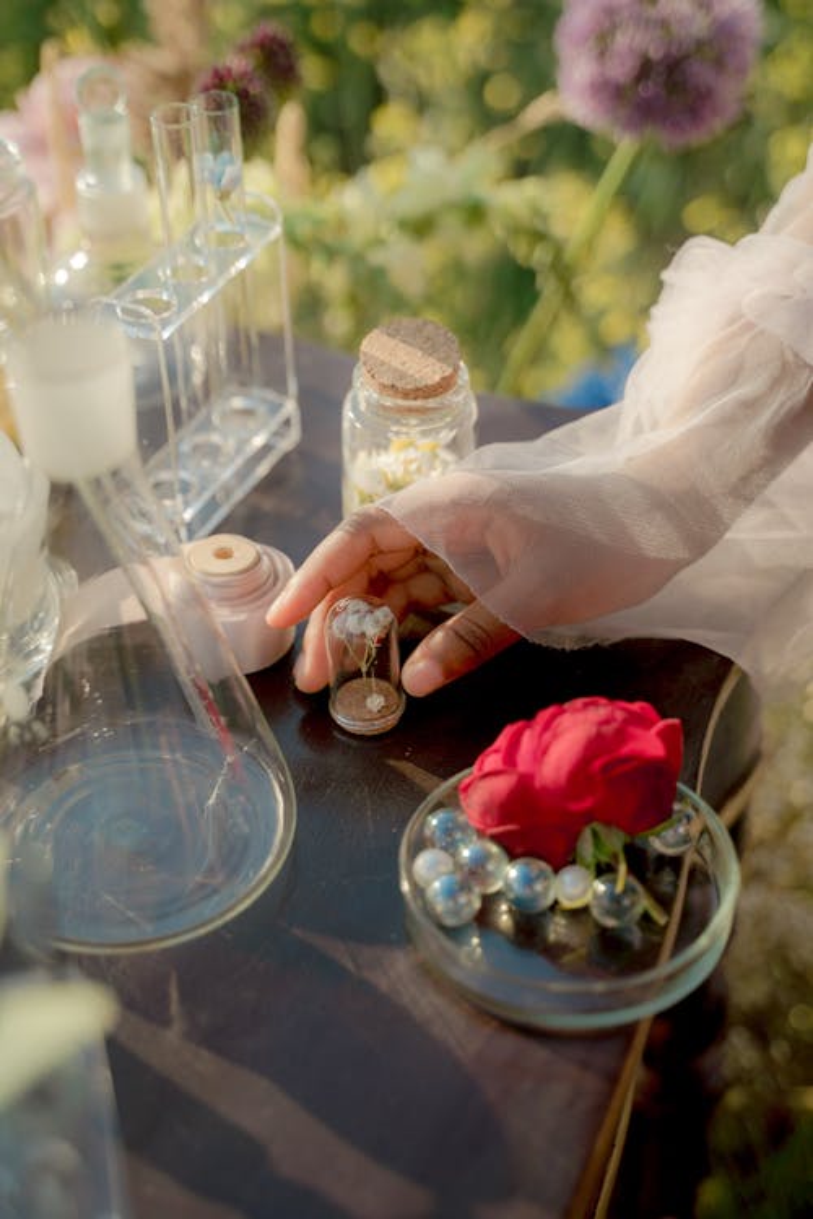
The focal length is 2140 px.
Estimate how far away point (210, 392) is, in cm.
92.7
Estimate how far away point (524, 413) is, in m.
0.960
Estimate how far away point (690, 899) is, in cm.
71.1
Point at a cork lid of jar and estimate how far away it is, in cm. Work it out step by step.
Pixel: (410, 358)
Opposite edges: (360, 355), (459, 361)
Size in pixels = √((459 - 360)² + (361 - 355)²) = 99 px
Actual size ≈ 3.8 cm
Distance from the camera = focal length × actual size / size in pixels = 2140 × 3.8 / 99 = 82.1 cm
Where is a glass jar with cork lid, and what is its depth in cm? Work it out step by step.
Pixel: (404, 410)
Opposite edges: (371, 503), (434, 322)
Size in pixels = √((434 - 371)² + (503 - 322)²) = 192 px
Actual size ≈ 7.5 cm
Distance from the camera = focal length × actual size / size in pixels = 2140 × 7.5 / 192 = 83.6 cm
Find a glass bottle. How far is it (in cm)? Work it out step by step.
Pixel: (104, 194)
Opposite edges: (101, 294), (109, 65)
Size in pixels = √((109 - 101)² + (294 - 65)²) = 229 px
Actual size ≈ 9.7 cm
Distance from the camera = focal length × actual size / size in pixels = 2140 × 9.7 / 229 = 90.6 cm
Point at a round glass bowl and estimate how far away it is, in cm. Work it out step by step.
Pixel: (574, 943)
Opposite edges: (418, 950), (730, 920)
Size in pixels = √((730 - 418)² + (950 - 920)²) = 313 px
Actual size ≈ 10.2 cm
Distance from the camera = focal length × actual size / size in pixels = 2140 × 10.2 / 313 = 69.7 cm
